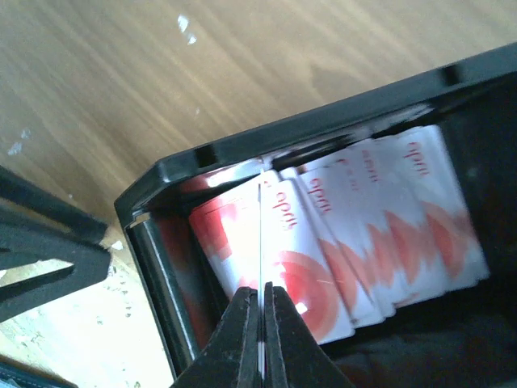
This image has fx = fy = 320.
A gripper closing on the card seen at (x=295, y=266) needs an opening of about 0.03 meters.
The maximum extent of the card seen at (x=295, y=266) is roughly 0.08 meters.
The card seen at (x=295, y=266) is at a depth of 0.16 meters.
